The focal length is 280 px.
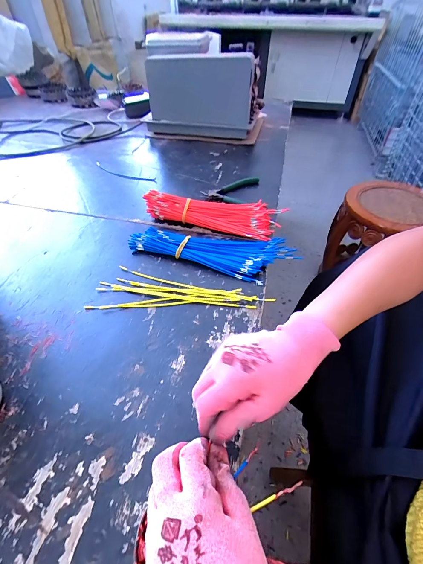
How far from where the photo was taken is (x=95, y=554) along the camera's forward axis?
0.238 metres

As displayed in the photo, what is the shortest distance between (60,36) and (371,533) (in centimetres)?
253.9

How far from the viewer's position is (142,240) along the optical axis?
19.61 inches

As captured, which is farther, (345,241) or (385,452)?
(345,241)

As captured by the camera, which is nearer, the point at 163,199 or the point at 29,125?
the point at 163,199

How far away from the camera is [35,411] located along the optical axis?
322 mm

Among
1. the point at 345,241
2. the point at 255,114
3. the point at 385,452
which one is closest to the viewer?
the point at 385,452

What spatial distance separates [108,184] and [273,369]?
62.6 centimetres

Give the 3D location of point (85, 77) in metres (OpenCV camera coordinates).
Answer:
(-0.825, -1.335, 1.815)

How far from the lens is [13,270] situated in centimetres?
48.0

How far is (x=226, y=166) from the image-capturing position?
0.724m

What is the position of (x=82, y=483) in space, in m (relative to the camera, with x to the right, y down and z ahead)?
(-0.127, 0.198, 0.274)

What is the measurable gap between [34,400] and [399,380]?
0.477 metres

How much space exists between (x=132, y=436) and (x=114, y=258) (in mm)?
299

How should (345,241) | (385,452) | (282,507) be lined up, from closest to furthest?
(385,452), (282,507), (345,241)

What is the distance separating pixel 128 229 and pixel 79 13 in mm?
2131

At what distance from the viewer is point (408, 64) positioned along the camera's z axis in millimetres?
1447

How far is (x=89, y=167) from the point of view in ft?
2.447

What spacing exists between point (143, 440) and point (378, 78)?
8.082 ft

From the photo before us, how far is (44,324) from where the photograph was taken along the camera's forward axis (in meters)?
0.403

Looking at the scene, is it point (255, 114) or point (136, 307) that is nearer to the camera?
point (136, 307)

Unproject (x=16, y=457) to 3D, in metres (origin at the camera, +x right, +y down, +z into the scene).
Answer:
(-0.204, 0.183, 0.291)

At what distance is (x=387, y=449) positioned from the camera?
1.161 ft
